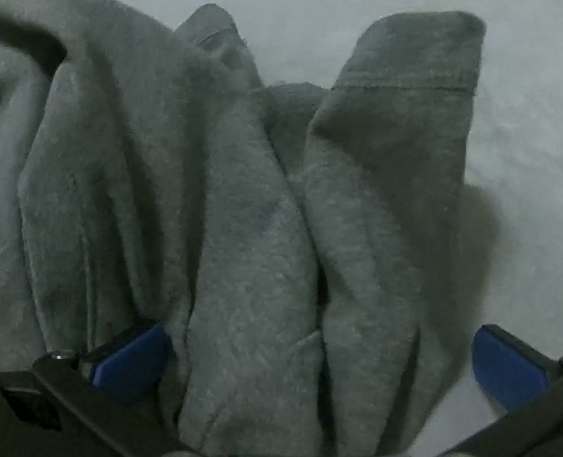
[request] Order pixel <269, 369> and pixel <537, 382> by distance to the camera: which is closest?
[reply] pixel <537, 382>
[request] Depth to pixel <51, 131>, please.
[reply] 4.6 inches
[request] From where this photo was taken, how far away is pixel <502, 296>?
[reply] 5.6 inches
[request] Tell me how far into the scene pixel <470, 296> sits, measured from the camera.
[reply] 5.7 inches
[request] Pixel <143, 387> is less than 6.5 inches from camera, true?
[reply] yes
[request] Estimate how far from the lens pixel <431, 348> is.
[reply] 4.7 inches
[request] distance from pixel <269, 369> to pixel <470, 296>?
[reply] 2.8 inches
